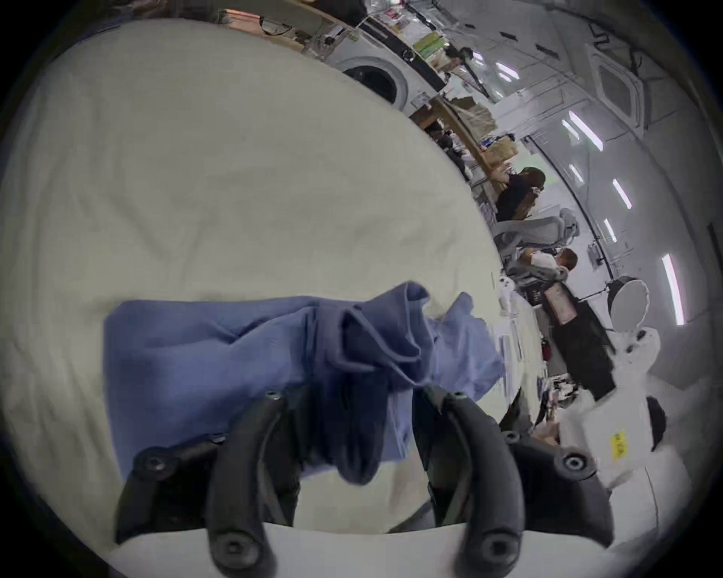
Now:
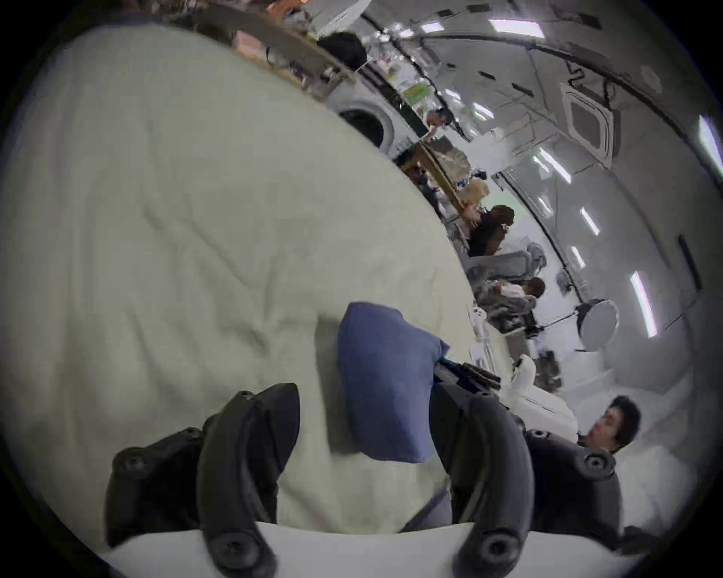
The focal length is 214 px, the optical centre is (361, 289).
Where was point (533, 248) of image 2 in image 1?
[566, 214]
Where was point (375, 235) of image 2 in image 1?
[368, 187]
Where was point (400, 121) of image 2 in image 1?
[413, 75]
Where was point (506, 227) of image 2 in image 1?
[537, 191]
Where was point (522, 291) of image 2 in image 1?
[554, 261]
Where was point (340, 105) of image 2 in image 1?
[345, 64]
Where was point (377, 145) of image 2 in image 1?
[391, 102]
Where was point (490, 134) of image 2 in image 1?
[516, 95]
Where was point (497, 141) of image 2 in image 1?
[524, 103]
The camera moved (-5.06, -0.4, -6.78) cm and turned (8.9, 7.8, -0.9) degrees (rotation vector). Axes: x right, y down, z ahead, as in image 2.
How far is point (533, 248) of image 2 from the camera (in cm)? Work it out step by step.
In image 1: (566, 214)
Lens distortion: too large to triangulate
Estimated depth ≈ 115.1 cm
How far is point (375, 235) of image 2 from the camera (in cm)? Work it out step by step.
In image 1: (368, 187)
Lens distortion: too large to triangulate
Estimated depth ≈ 35.9 cm
